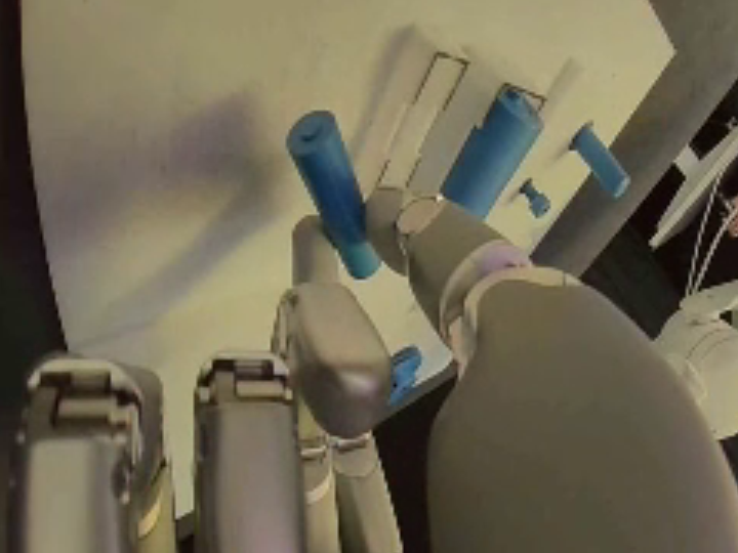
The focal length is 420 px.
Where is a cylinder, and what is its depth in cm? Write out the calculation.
Position in the image: (493, 152)
Opposite edges: (469, 136), (518, 166)
Apparent size = sqrt((518 - 469)^2 + (166 - 136)^2) = 57 px
True size: about 2.3 cm
Distance = focal length * true size / apparent size = 420 * 2.3 / 57 = 16.9 cm
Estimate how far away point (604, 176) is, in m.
0.239
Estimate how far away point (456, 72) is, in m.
0.136
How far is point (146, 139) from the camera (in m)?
0.093
